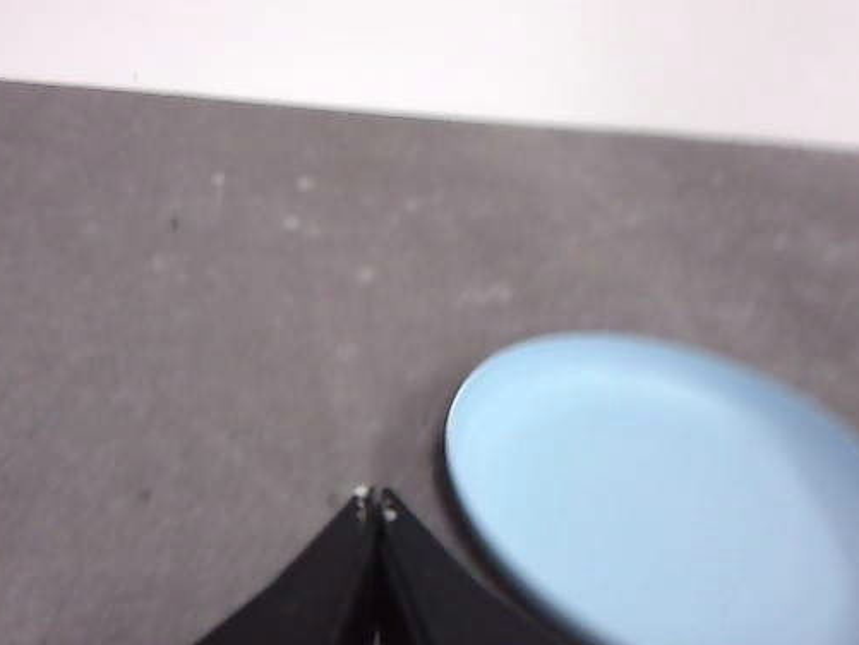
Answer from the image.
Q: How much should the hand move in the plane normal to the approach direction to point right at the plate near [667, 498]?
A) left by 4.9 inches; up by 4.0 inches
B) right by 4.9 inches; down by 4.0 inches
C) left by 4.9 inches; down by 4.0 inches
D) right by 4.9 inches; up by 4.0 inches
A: B
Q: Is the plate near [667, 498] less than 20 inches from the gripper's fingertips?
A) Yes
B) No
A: A
